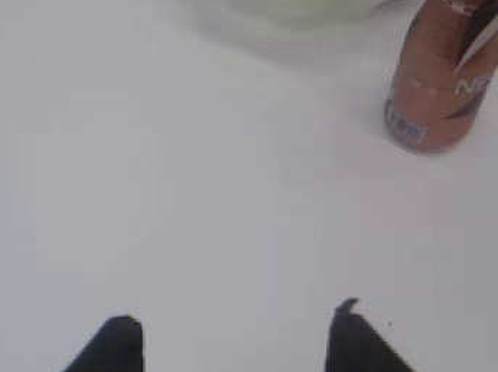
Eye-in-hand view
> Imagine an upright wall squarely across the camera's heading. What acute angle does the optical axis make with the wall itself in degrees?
38
